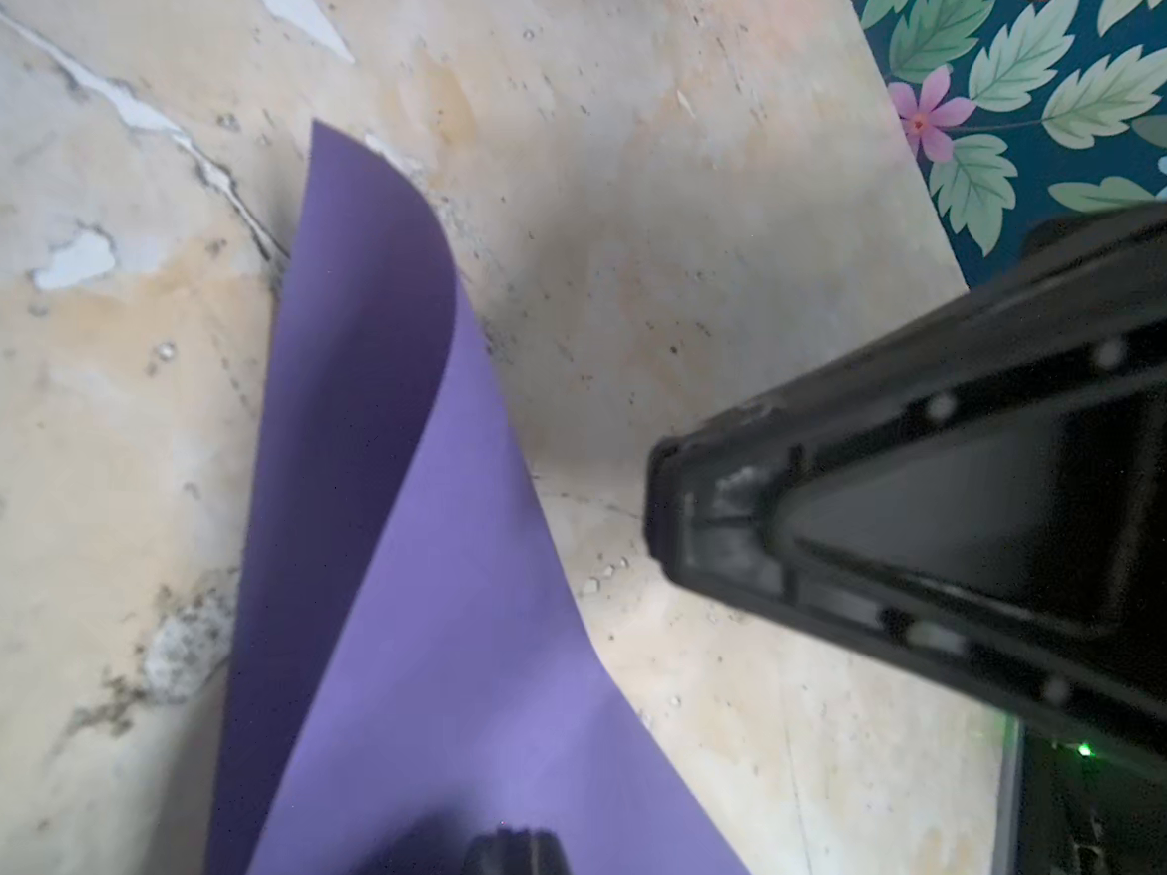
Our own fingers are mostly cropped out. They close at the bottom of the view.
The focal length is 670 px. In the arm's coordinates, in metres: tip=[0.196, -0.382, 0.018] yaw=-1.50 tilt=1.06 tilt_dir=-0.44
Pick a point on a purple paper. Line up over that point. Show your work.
Purple paper: pixel (392, 688)
Going straight down, the gripper lands at: (484, 858)
Offset right in the image ≈ -0.023 m
Offset up in the image ≈ 0.021 m
Image right, in the arm's axes = (cos(yaw), sin(yaw)) = (cos(-1.50), sin(-1.50)) = (0.071, -0.997)
Image up, in the arm's axes = (-sin(yaw), cos(yaw)) = (0.997, 0.071)
Move = offset right * image right + offset up * image up = -0.023 * (0.071, -0.997) + 0.021 * (0.997, 0.071) = (0.019, 0.024) m
Target = tip + move = (0.196, -0.382) + (0.019, 0.024) = (0.215, -0.358) m
Distance to move = sqrt(0.019^2 + 0.024^2) = 0.031 m
Already lined up (within 0.02 m)? 0.031 >= 0.02, so no
